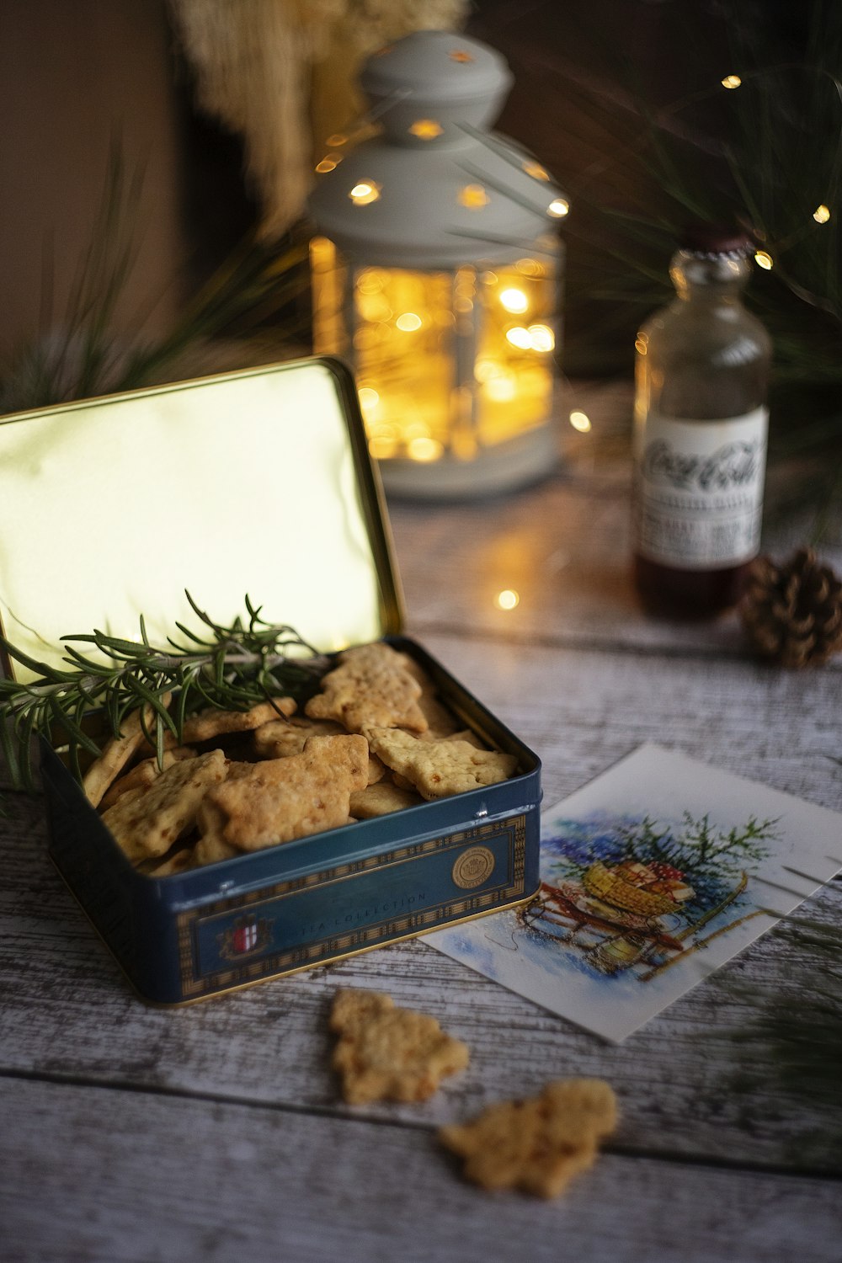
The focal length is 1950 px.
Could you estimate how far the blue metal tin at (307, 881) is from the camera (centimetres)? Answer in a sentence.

The camera sees the blue metal tin at (307, 881) at a depth of 71.4 centimetres.

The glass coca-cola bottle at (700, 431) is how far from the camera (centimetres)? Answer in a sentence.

The camera is separated from the glass coca-cola bottle at (700, 431) by 91.7 centimetres.

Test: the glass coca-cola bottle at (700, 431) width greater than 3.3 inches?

No

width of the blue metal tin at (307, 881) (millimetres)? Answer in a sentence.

The width of the blue metal tin at (307, 881) is 170 millimetres.

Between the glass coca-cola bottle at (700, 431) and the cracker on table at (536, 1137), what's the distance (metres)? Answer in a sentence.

The estimated distance from the cracker on table at (536, 1137) to the glass coca-cola bottle at (700, 431) is 0.377 metres.

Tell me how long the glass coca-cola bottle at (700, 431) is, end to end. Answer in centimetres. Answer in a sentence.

At its longest, the glass coca-cola bottle at (700, 431) measures roughly 18.8 centimetres.

